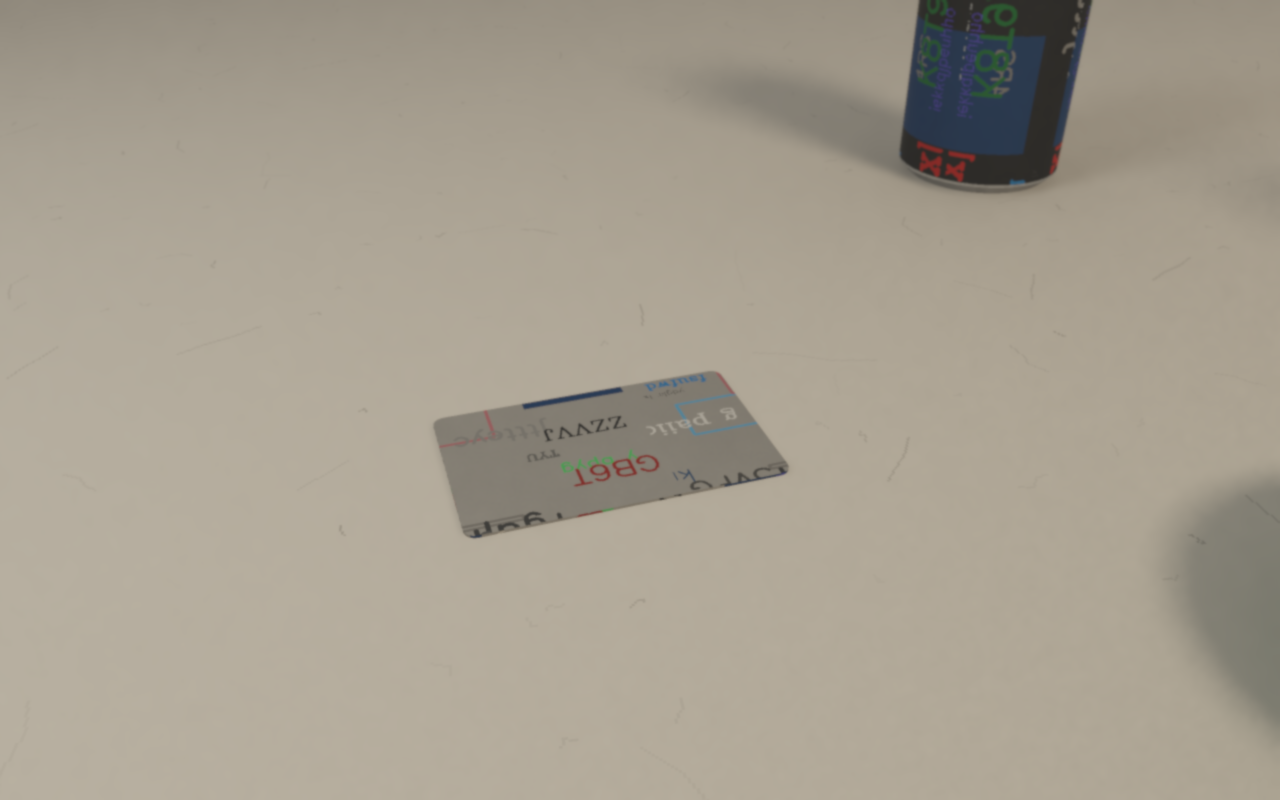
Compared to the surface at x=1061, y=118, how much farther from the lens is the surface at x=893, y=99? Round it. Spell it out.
twelve centimetres
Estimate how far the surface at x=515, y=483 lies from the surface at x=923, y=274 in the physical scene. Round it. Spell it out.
eighteen centimetres
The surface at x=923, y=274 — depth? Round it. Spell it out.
thirty-eight centimetres
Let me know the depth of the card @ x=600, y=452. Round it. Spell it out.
twenty-eight centimetres
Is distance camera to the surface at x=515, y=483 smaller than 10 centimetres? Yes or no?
no
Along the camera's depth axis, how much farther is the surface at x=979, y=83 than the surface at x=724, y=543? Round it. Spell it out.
sixteen centimetres
